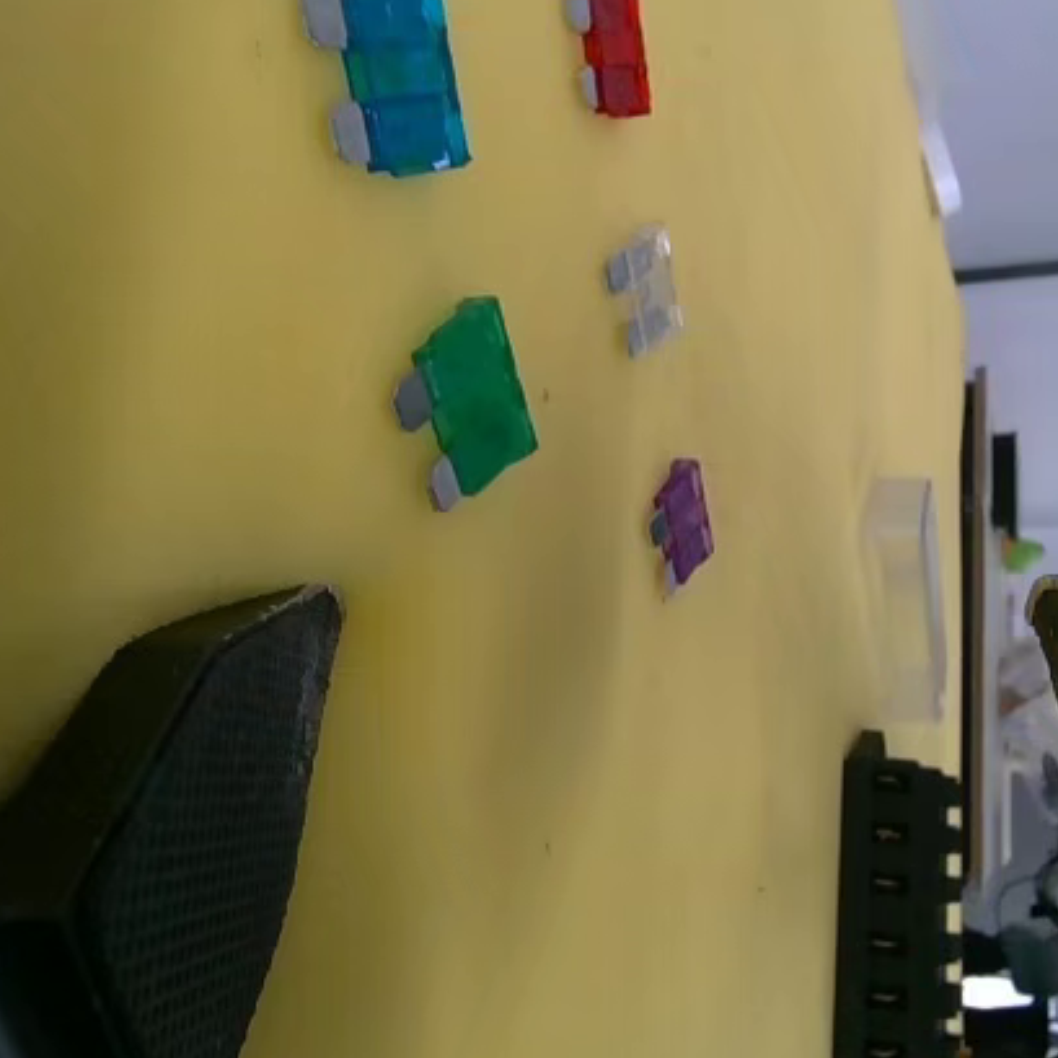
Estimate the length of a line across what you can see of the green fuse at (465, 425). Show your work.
Real size ≈ 1.9 cm
Endpoints: (438, 326), (483, 488)
Size in the image = √((483 − 438)² + (488 − 326)²) = 168 px
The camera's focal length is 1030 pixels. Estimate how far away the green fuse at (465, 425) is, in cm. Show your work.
Depth = focal length × real size ÷ size in the image = 1030 × 1.9 ÷ 168 = 11.6 cm
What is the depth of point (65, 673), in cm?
6.8
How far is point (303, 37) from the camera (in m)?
0.094
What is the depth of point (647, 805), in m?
0.160
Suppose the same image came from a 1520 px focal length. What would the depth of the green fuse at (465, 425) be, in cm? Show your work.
Depth = focal length × real size ÷ size in the image = 1520 × 1.9 ÷ 168 = 17.2 cm
